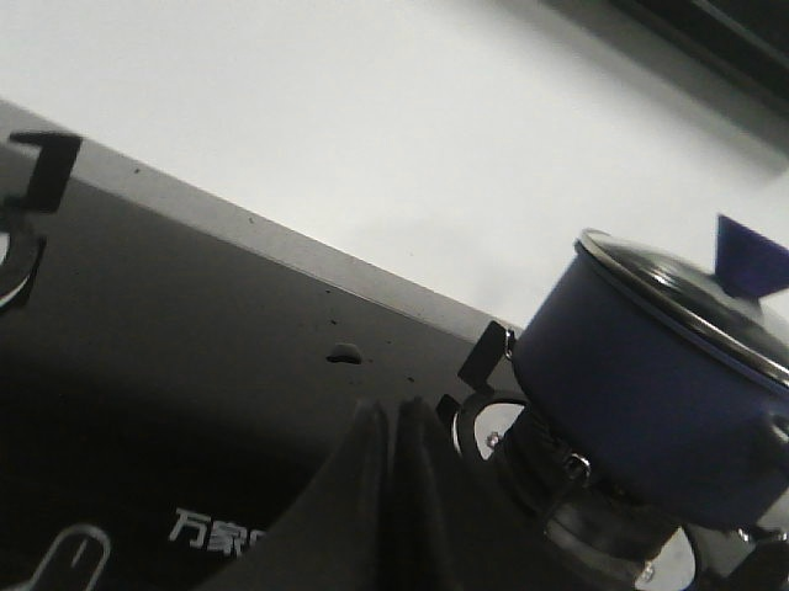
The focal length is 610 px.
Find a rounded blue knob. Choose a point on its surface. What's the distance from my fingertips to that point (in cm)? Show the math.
Where the fingertips would meet: pixel (393, 443), depth ≈ 11.6 cm
Rounded blue knob: pixel (752, 265), depth ≈ 31.5 cm
Ahead = object depth - fingertip depth = 31.5 - 11.6 = 19.9 cm
Right of the fingertips ≈ 18.4 cm
Down from the fingertips ≈ -3.6 cm
Total distance = √(ahead² + right² + down²) = √(19.9² + 18.4² + (-3.6)²) = 27.3 cm
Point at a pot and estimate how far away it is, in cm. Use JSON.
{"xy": [650, 357], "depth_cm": 28.6}
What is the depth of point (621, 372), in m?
0.294
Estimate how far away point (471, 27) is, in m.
0.513
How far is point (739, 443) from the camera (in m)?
0.277
